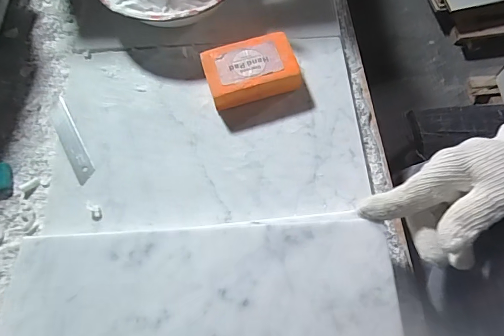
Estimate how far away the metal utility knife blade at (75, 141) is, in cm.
38.3
